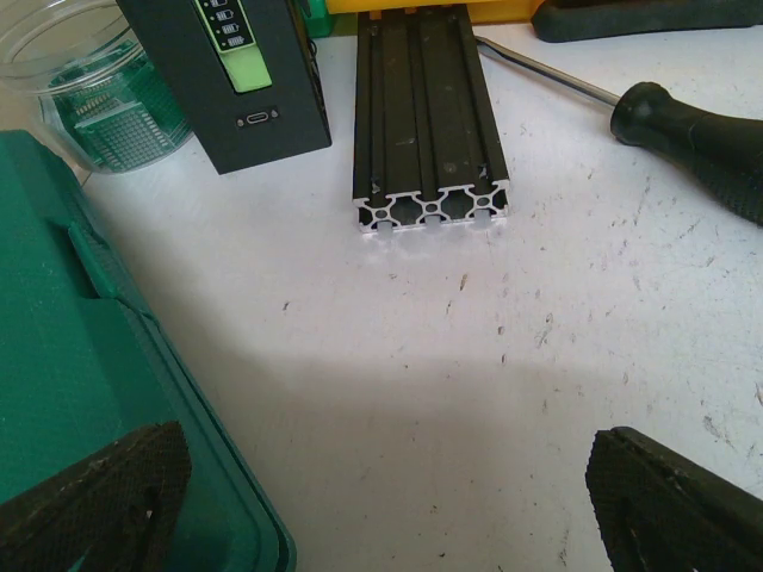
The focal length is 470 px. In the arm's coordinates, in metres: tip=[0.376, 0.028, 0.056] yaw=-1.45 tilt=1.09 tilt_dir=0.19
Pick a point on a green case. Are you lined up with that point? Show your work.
Green case: at (72, 404)
Spot straight below the gripper: (421, 509)
Offset right in the picture ≈ -0.085 m
Offset up in the picture ≈ 0.018 m
Picture right, in the arm's axes = (cos(yaw), sin(yaw)) = (cos(-1.45), sin(-1.45)) = (0.121, -0.993)
Picture up, in the arm's axes = (-sin(yaw), cos(yaw)) = (0.993, 0.121)
Move = offset right * picture right + offset up * picture up = -0.085 * (0.121, -0.993) + 0.018 * (0.993, 0.121) = (0.008, 0.087) m
Target = tip + move = (0.376, 0.028) + (0.008, 0.087) = (0.384, 0.115) m
Distance to move = sqrt(0.008^2 + 0.087^2) = 0.087 m
Lined up (within 0.02 m)? 0.087 >= 0.02, so no
